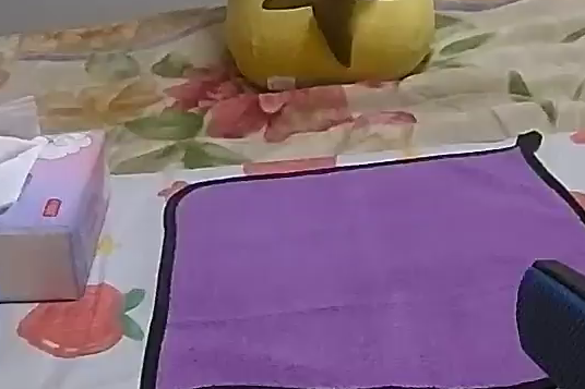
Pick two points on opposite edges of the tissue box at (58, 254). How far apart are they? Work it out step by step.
True size ~ 7.3 cm
Opposite edges: (20, 194), (82, 292)
Size in the image = sqrt((82 - 20)**2 + (292 - 194)**2) = 116 px
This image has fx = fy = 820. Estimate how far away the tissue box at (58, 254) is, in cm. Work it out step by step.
Distance = focal length * true size / size in the image = 820 * 7.3 / 116 = 51.6 cm
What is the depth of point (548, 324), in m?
0.118
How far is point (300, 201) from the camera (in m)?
0.595
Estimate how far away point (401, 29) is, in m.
0.860
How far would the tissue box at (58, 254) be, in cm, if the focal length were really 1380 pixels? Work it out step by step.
Distance = focal length * true size / size in the image = 1380 * 7.3 / 116 = 86.8 cm
